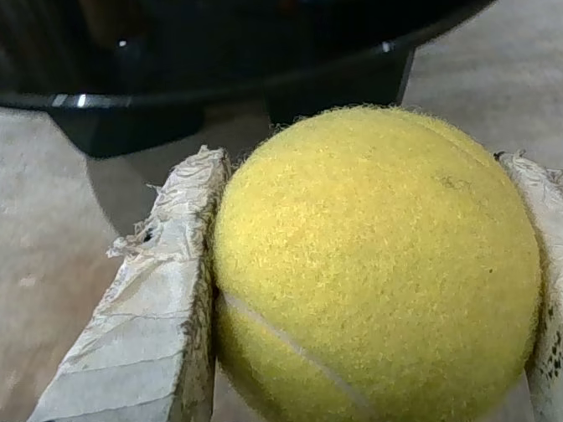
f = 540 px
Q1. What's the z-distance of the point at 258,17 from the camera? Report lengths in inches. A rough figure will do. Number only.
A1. 21

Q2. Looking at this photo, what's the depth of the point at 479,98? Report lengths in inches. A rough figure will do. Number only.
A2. 41

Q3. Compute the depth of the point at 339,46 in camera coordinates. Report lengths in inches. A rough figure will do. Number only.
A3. 19

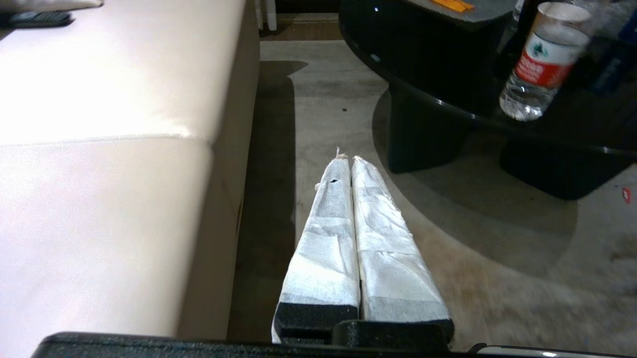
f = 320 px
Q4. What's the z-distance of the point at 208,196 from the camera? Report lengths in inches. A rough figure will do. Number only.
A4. 17

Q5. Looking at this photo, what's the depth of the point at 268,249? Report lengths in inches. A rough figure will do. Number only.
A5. 33

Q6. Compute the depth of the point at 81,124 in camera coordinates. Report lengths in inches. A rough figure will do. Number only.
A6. 19

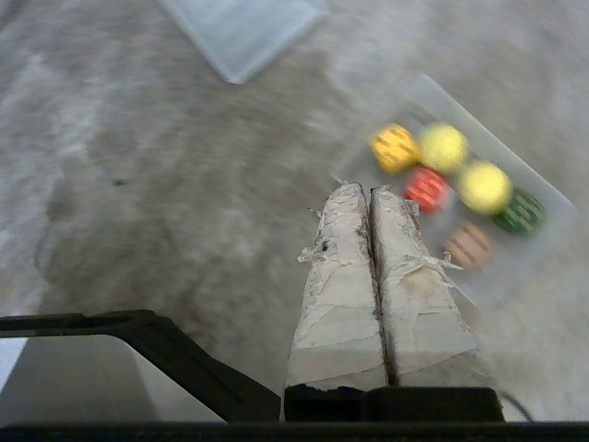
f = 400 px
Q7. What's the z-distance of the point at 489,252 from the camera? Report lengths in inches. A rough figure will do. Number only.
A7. 21

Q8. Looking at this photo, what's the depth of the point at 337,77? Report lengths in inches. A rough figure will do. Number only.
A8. 23

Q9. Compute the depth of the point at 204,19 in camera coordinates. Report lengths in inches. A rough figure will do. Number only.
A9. 24

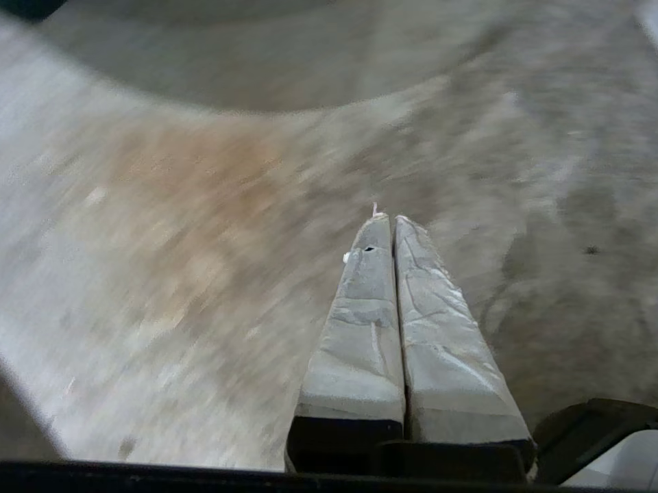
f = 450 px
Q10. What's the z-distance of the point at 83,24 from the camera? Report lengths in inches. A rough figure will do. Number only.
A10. 26

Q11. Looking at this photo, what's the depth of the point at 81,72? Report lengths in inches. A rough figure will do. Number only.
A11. 25

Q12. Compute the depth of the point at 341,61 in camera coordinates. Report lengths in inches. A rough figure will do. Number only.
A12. 25

